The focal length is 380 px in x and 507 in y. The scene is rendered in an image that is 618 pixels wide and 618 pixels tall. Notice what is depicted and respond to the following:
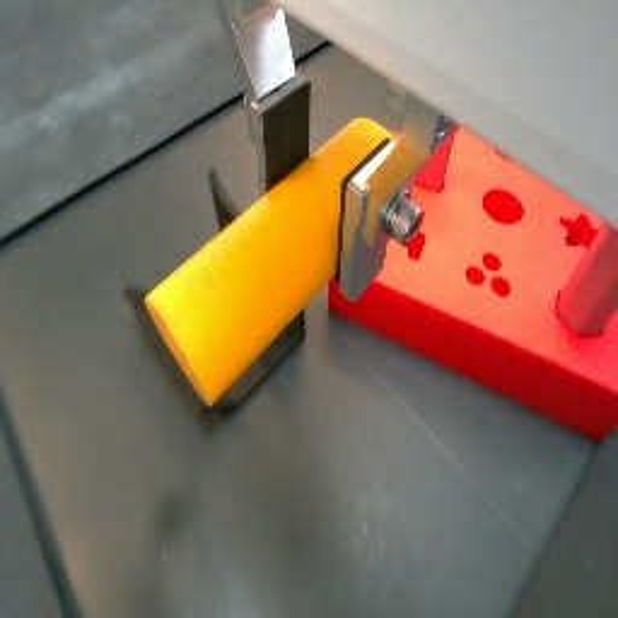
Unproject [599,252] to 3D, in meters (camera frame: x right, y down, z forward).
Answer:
(0.193, -0.028, 0.242)

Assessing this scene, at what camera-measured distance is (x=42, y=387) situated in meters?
0.324

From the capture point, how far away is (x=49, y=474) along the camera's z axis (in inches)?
11.36

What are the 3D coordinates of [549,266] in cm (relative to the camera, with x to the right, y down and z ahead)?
(20.2, -2.6, 30.5)

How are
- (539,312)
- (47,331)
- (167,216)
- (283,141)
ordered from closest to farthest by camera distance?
1. (283,141)
2. (539,312)
3. (47,331)
4. (167,216)

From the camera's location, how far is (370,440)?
0.293 metres

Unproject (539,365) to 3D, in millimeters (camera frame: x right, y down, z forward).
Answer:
(172, 31, 271)

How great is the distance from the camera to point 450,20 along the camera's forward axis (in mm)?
61

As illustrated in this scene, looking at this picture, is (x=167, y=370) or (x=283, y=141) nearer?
(x=283, y=141)

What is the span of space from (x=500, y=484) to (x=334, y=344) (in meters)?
0.151

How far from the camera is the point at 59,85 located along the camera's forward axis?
426 millimetres

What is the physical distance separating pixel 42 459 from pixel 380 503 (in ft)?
0.862

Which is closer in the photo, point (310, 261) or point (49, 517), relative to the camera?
point (310, 261)

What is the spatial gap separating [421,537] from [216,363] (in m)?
0.205

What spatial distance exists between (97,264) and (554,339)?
0.416 metres

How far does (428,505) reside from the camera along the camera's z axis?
269 mm

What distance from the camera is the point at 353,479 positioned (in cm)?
28.0

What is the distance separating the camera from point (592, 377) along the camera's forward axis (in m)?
0.258

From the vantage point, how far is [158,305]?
122 millimetres

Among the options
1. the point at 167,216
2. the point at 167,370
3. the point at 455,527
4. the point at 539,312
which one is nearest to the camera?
the point at 455,527

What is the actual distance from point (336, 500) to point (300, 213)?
189 mm

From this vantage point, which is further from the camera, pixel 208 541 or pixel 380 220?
pixel 208 541

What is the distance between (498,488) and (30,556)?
0.326m
